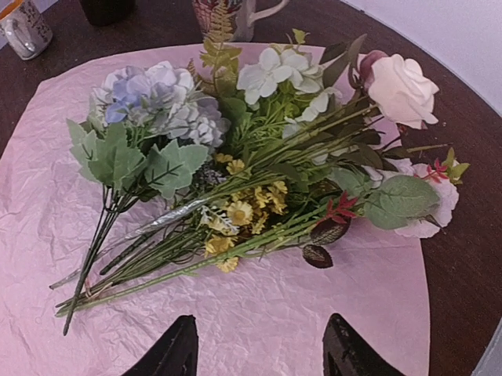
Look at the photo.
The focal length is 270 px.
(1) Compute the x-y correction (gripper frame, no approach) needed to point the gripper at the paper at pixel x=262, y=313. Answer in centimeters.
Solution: Right: 0.5 cm; down: 10.8 cm.
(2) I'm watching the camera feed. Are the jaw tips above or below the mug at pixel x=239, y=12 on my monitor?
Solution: Below.
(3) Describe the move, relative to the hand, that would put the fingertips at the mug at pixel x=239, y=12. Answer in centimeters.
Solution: Left: 2.1 cm; up: 17.1 cm; forward: 27.6 cm.
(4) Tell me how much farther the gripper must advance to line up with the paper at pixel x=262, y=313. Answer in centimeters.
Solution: 9.5 cm.
